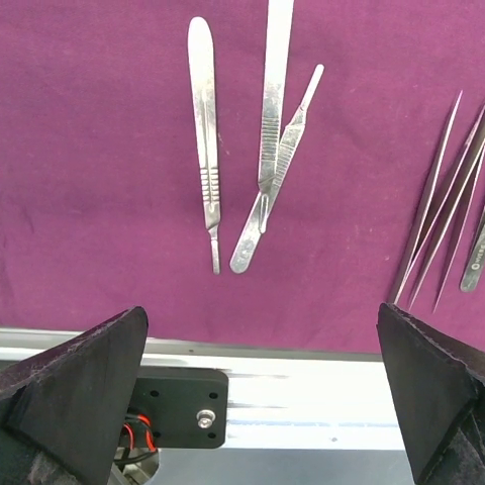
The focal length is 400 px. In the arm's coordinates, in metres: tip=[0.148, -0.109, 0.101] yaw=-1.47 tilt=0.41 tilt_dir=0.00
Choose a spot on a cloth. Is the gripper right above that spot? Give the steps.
Cloth: pixel (74, 108)
Spot straight below the gripper: (261, 223)
Error right in the picture: about -0.094 m
Error up in the picture: about 0.064 m
Picture right, in the arm's axes = (cos(yaw), sin(yaw)) = (cos(-1.47), sin(-1.47)) = (0.101, -0.995)
Picture up, in the arm's axes = (-sin(yaw), cos(yaw)) = (0.995, 0.101)
Move = error right * picture right + error up * picture up = -0.094 * (0.101, -0.995) + 0.064 * (0.995, 0.101) = (0.054, 0.100) m
New position = tip + move = (0.148, -0.109) + (0.054, 0.100) = (0.202, -0.009) m
Distance to move = sqrt(0.054^2 + 0.100^2) = 0.114 m
Lined up (within 0.02 m)? 0.114 >= 0.02, so no
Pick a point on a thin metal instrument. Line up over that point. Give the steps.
Thin metal instrument: pixel (200, 39)
Spot straight below the gripper: (261, 223)
Error right in the picture: about -0.029 m
Error up in the picture: about 0.095 m
Picture right, in the arm's axes = (cos(yaw), sin(yaw)) = (cos(-1.47), sin(-1.47)) = (0.101, -0.995)
Picture up, in the arm's axes = (-sin(yaw), cos(yaw)) = (0.995, 0.101)
Move = error right * picture right + error up * picture up = -0.029 * (0.101, -0.995) + 0.095 * (0.995, 0.101) = (0.092, 0.038) m
New position = tip + move = (0.148, -0.109) + (0.092, 0.038) = (0.240, -0.071) m
Distance to move = sqrt(0.092^2 + 0.038^2) = 0.100 m
Already lined up (within 0.02 m)? 0.100 >= 0.02, so no
